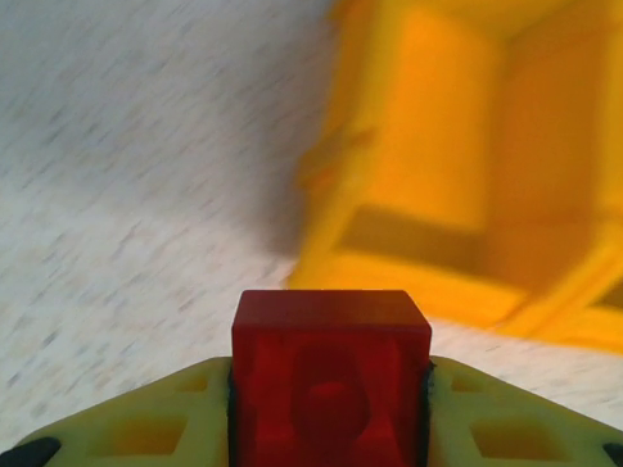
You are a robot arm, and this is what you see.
Of the red brick at (330,397) and the orange bin at (477,153), the one farther from the camera is the orange bin.
Checking the spot at (130,363) against the spot at (533,367), the farther from the camera turns out to be the spot at (533,367).
The camera's distance to the spot at (154,89) comes out to 22.3 cm.
A straight line from the spot at (154,89) to the spot at (533,367) would be 24.2 cm long.
As the crow flies, the orange bin at (477,153) to the spot at (61,187) is 20.8 cm.
